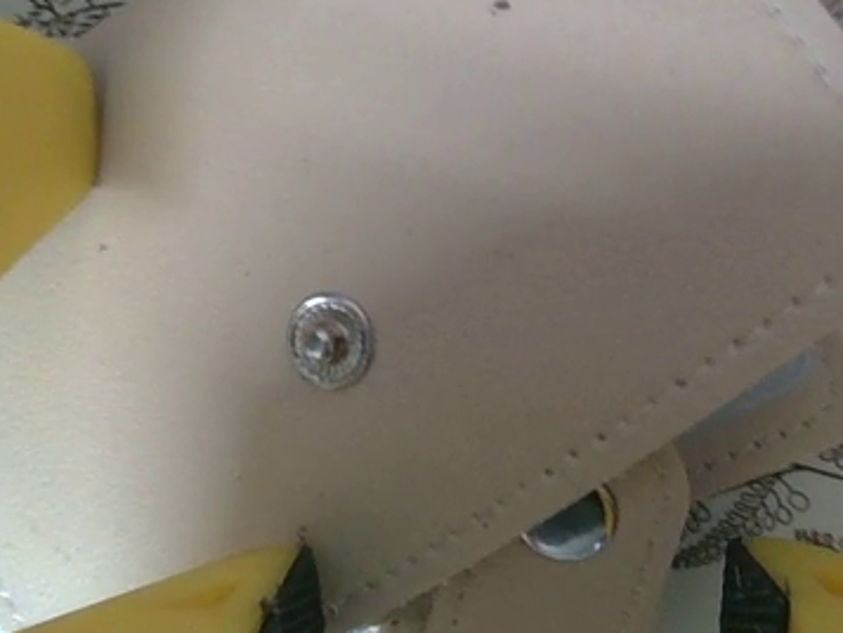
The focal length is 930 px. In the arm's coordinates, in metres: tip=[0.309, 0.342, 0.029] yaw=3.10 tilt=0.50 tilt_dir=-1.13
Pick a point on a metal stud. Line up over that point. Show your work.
Metal stud: pixel (331, 341)
Going straight down, the gripper lands at: (526, 584)
Gap right in the image: about -0.015 m
Gap up in the image: about 0.026 m
Image right, in the arm's axes = (cos(yaw), sin(yaw)) = (cos(3.10), sin(3.10)) = (-0.999, 0.042)
Image up, in the arm's axes = (-sin(yaw), cos(yaw)) = (-0.042, -0.999)
Move = gap right * image right + gap up * image up = -0.015 * (-0.999, 0.042) + 0.026 * (-0.042, -0.999) = (0.014, -0.027) m
New position = tip + move = (0.309, 0.342) + (0.014, -0.027) = (0.323, 0.315) m
Distance to move = sqrt(0.014^2 + (-0.027)^2) = 0.030 m
Lined up before moving (within 0.02 m)? 0.030 >= 0.02, so no
